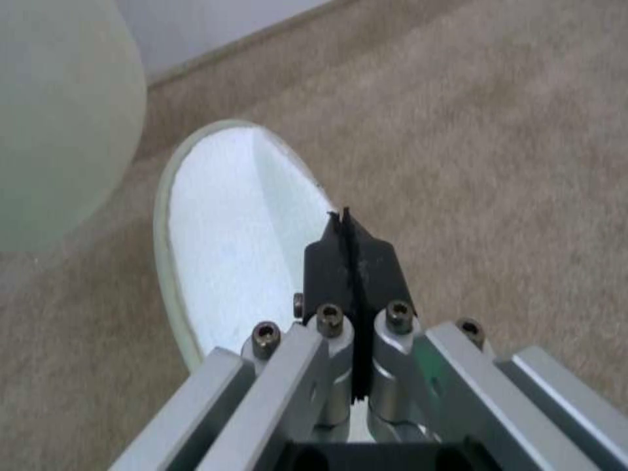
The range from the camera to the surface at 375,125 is 0.51m.
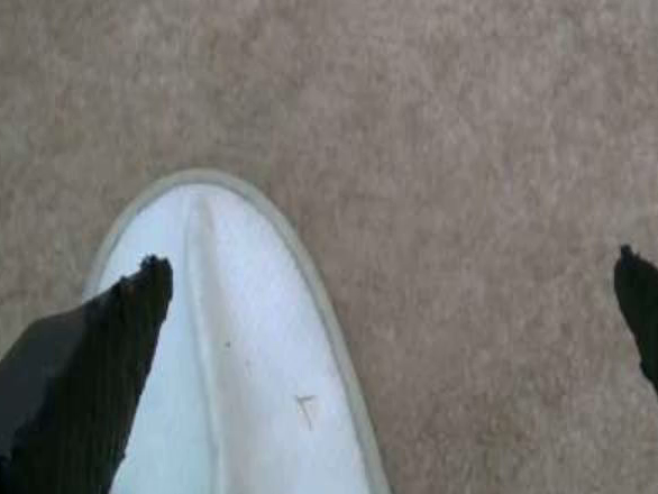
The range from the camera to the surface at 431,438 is 0.23m.
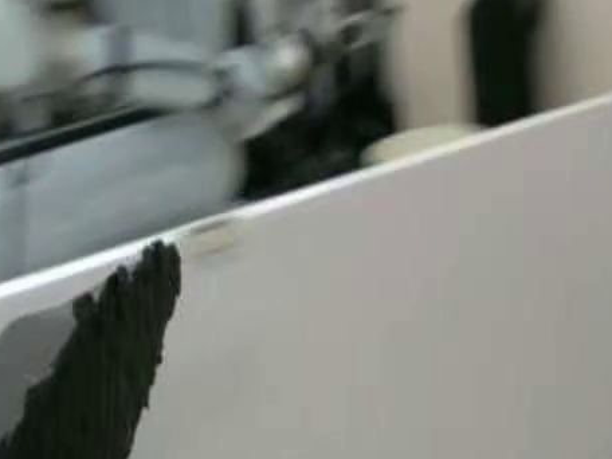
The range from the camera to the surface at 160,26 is 1.10m.
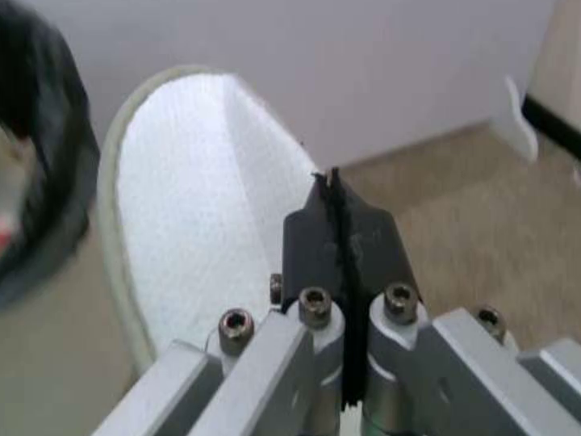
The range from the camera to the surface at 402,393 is 0.09m.
